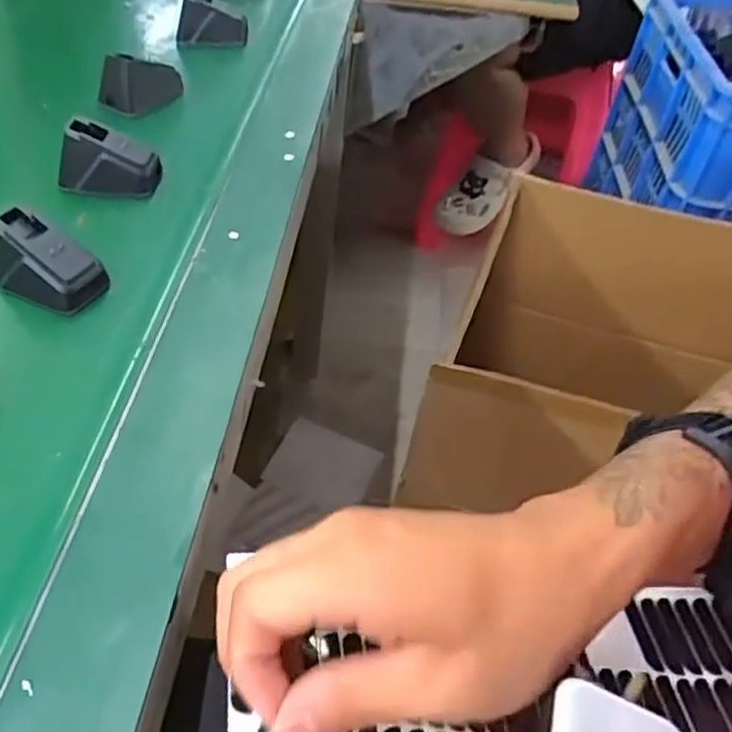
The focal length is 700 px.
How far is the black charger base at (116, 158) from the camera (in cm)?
49.7
